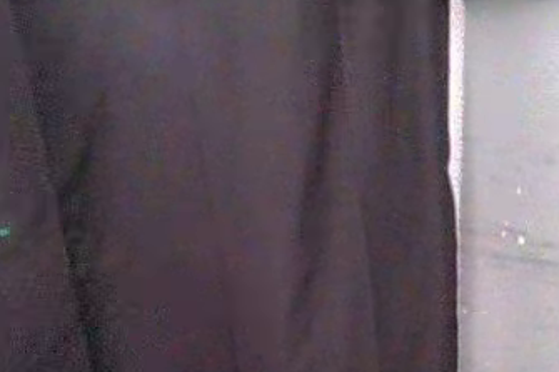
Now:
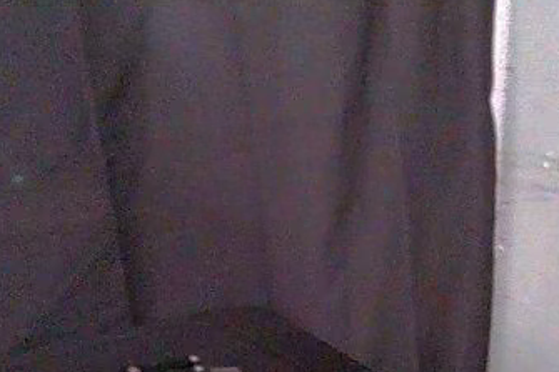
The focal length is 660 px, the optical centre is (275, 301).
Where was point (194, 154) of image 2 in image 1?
[155, 230]
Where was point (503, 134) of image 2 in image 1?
[461, 201]
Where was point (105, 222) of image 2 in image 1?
[66, 301]
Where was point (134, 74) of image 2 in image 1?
[92, 155]
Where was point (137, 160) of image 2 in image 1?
[97, 239]
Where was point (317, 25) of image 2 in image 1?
[275, 102]
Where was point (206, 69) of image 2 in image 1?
[165, 147]
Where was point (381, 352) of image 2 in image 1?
out of view
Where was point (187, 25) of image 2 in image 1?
[145, 106]
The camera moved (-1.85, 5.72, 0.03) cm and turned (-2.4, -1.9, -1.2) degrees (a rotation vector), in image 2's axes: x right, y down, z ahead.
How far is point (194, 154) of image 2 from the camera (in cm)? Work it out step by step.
Match in image 1: (155, 230)
Lens distortion: small
Corrected for the turn = (155, 230) rotated by (2.4, 1.9, 1.2) degrees = (179, 200)
Disparity in y = 200 − 154 = 46 px
Pixels from centre = 200 − 301 = -101 px
Depth = (focal length × move down − pixels from centre × move ahead) ÷ disparity = (660 × 5.72 − (-101) × 0.03) ÷ 46 = (3775.2 − (-3.03)) ÷ 46 = 3778.23 ÷ 46 = 82.1 cm
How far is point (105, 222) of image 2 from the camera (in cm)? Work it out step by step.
Match in image 1: (66, 301)
Lens distortion: small
Corrected for the turn = (66, 301) rotated by (2.4, 1.9, 1.2) degrees = (90, 269)
Disparity in y = 269 − 222 = 47 px
Pixels from centre = 269 − 301 = -32 px
Depth = (focal length × move down − pixels from centre × move ahead) ÷ disparity = (660 × 5.72 − (-32) × 0.03) ÷ 47 = (3775.2 − (-0.96)) ÷ 47 = 3776.16 ÷ 47 = 80.3 cm
